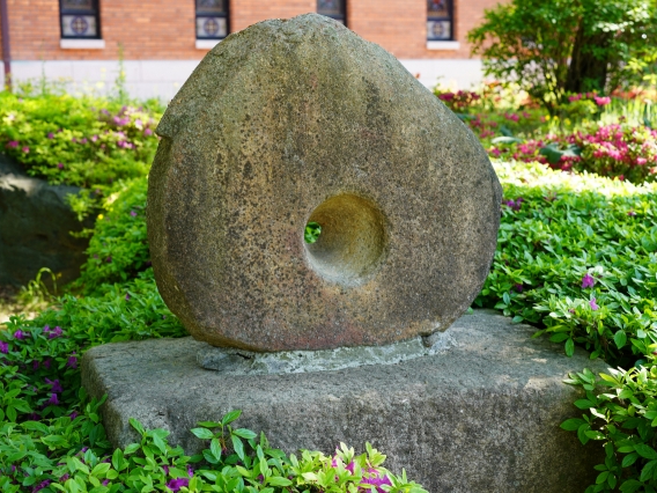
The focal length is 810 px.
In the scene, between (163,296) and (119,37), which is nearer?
(163,296)

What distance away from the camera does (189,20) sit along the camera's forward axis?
13.0m

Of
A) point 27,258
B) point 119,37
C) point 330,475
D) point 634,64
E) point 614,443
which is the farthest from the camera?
point 119,37

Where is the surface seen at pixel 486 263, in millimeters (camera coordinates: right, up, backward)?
(654, -69, -3332)

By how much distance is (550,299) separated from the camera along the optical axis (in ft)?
11.8

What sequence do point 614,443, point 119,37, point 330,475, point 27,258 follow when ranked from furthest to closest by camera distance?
1. point 119,37
2. point 27,258
3. point 614,443
4. point 330,475

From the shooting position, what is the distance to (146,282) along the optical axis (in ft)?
16.1

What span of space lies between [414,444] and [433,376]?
27 cm

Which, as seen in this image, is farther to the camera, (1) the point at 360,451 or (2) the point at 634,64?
(2) the point at 634,64

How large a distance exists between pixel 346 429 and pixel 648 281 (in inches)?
70.0

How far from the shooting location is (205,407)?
2.66m

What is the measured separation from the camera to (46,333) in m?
4.00

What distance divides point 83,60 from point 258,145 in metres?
10.7

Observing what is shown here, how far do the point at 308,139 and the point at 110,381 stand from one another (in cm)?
113

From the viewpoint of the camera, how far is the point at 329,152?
293 centimetres

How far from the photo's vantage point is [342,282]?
308 centimetres

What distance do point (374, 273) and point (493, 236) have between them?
0.56 metres

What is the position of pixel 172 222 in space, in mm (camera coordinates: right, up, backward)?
(-529, 81, -2754)

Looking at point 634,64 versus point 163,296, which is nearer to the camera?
point 163,296

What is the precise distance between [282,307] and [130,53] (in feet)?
35.3

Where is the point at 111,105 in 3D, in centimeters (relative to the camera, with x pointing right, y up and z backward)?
(-223, 145, -835)

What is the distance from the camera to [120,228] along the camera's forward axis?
19.4 ft

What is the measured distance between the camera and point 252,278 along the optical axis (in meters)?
2.89
